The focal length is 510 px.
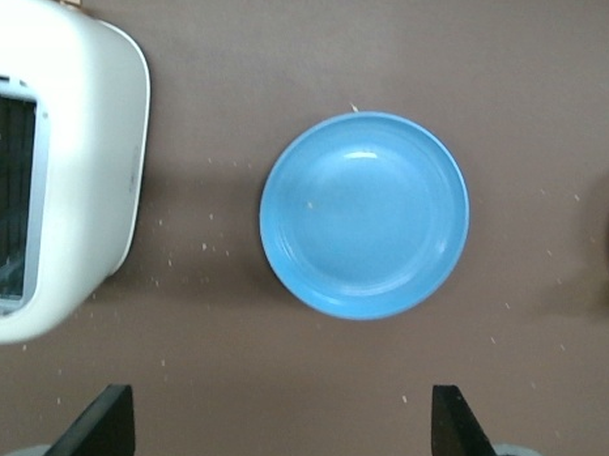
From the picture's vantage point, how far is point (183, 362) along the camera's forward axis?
520mm

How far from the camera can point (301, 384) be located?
0.538 meters

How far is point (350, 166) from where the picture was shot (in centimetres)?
47.9

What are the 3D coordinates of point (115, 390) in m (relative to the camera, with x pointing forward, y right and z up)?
(0.149, -0.054, -0.047)

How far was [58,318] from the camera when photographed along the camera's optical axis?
34.4 cm

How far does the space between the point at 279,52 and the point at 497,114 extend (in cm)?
22.1

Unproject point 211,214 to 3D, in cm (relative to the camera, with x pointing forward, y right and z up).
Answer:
(48.6, -8.9, 1.3)

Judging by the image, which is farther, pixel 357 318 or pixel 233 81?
pixel 357 318

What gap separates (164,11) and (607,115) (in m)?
0.443

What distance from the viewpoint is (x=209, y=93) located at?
459 millimetres

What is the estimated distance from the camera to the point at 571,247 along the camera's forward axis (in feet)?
1.743

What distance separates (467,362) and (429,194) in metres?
0.197

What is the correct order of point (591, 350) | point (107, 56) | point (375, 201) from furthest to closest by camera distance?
point (591, 350)
point (375, 201)
point (107, 56)

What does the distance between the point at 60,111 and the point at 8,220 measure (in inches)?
3.44

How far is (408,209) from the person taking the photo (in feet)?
1.623

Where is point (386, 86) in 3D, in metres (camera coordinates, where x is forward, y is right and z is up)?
(0.472, 0.077, 0.134)

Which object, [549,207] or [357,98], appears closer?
[357,98]

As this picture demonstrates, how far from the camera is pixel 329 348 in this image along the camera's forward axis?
1.743 ft

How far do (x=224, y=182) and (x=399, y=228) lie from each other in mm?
176

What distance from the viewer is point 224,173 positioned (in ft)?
1.569

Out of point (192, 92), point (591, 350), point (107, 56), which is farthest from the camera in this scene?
point (591, 350)

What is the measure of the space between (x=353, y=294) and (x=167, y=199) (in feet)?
0.663

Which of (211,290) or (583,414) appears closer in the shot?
(211,290)
